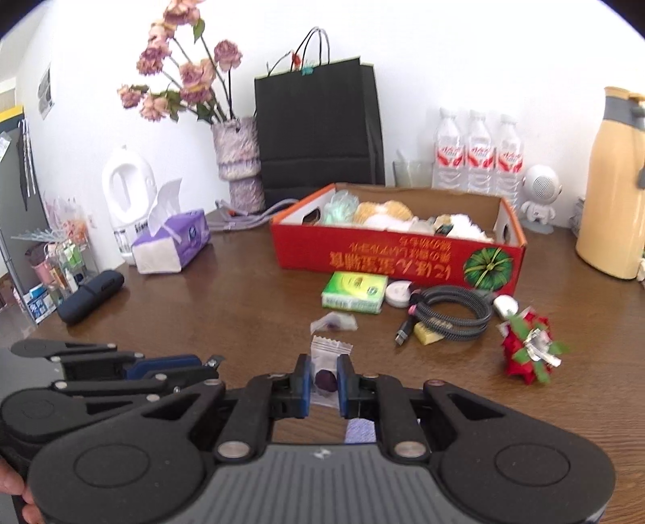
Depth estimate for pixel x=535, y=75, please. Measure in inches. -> 14.3 inches
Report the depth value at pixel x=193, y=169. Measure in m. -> 0.825 meters
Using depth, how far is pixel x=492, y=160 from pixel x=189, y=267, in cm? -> 59.1 centimeters
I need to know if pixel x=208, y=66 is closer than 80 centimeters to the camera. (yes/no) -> yes
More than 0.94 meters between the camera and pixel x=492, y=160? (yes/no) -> no
